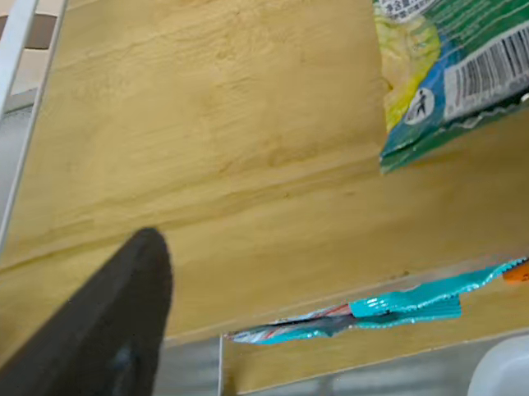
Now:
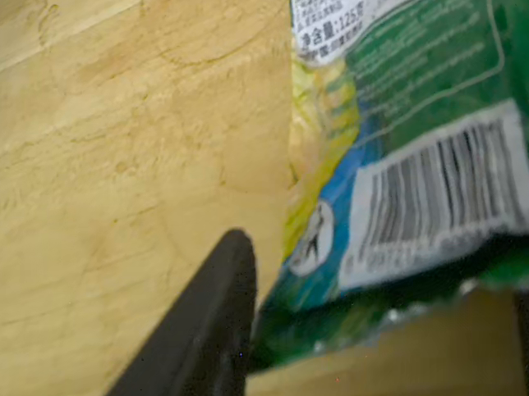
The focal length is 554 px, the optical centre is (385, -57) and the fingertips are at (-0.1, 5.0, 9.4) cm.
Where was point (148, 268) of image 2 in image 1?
[249, 110]
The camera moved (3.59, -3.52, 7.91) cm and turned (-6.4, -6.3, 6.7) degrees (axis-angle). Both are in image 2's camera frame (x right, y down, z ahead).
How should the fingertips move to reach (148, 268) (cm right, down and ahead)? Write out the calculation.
In image 1: (249, 110)
Lens distortion: small
Without the rotation = (249, 110) rotated by (6.4, 6.3, -6.7) degrees = (331, 53)
Parallax in y = 53 - 268 = -215 px
Pixels from centre = 53 - (-57) = 110 px
Depth = (focal length × move down - pixels from centre × move ahead) / parallax = (554 × (-3.52) - 110 × 7.91) / (-215) = (-1950.08 - 870.1) / (-215) = -2820.18 / (-215) = 13.1 cm
Right of the camera ≈ -5.7 cm
Down from the camera ≈ 7.2 cm
Offset = (right, down, depth) - fingertips = (-5.7, 7.2, 13.1) - (-0.1, 5.0, 9.4) = (-5.6, 2.2, 3.7) cm
Between the fingers? no
